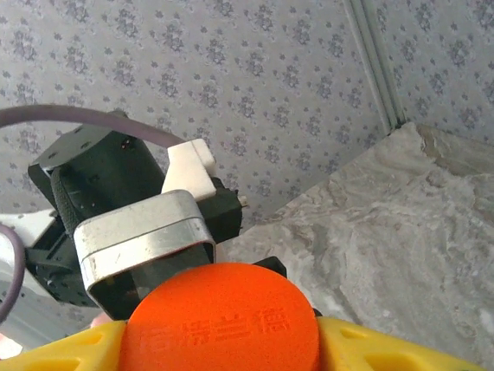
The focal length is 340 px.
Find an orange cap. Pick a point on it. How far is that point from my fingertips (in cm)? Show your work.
Where the fingertips would meet: at (222, 336), depth: about 9.3 cm
Orange cap: at (221, 334), depth: about 7.9 cm
Ahead = object depth - fingertip depth = 7.9 - 9.3 = -1.4 cm
Right of the fingertips: about 0.0 cm
Down from the fingertips: about -0.6 cm
Straight-line distance = sqrt(ahead^2 + right^2 + down^2) = sqrt((-1.4)^2 + 0.0^2 + (-0.6)^2) = 1.5 cm
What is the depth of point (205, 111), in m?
0.718
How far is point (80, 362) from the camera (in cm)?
6.8
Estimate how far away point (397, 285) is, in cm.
50.0
